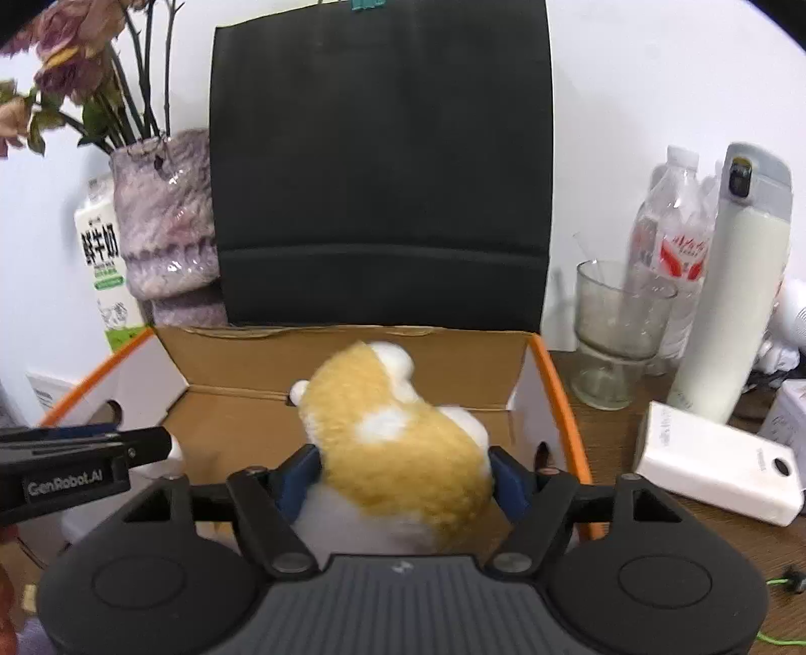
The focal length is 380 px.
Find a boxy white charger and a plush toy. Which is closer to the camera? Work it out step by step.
Boxy white charger: at (695, 458), depth: about 19.1 cm
Plush toy: at (404, 483), depth: about 11.1 cm
Depths: 11.1 < 19.1
Answer: plush toy
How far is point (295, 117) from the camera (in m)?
0.22
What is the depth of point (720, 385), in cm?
21.2
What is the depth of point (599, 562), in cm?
5.1
